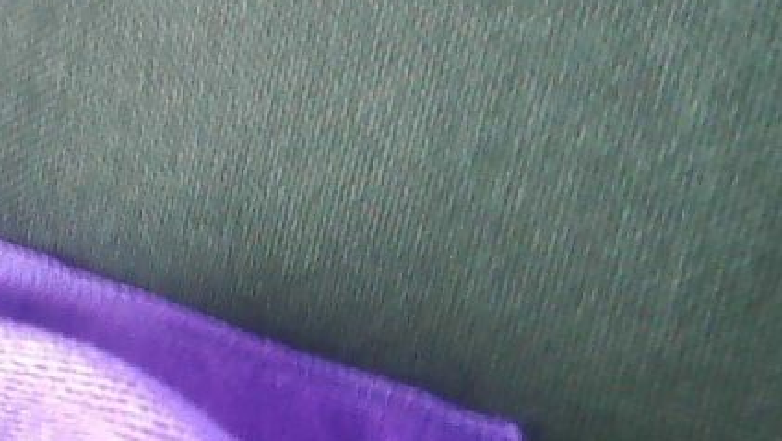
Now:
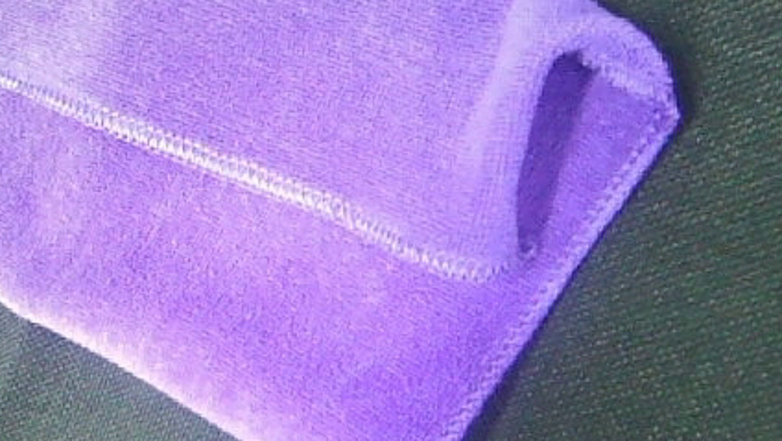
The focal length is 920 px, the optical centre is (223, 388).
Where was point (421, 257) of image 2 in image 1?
out of view
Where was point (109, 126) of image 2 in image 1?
out of view
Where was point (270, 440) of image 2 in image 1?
out of view
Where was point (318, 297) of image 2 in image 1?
out of view
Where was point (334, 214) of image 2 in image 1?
out of view
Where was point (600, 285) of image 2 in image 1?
out of view
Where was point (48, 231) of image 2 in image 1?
out of view
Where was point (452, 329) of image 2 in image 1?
out of view
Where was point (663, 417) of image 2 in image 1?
out of view
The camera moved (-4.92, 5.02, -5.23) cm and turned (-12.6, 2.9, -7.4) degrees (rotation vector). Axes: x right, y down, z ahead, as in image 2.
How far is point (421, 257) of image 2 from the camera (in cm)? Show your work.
Same point in image 1: out of view, so can't triangulate
Depth ≈ 21.4 cm
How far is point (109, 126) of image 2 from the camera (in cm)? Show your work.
Same point in image 1: out of view, so can't triangulate
Depth ≈ 24.0 cm
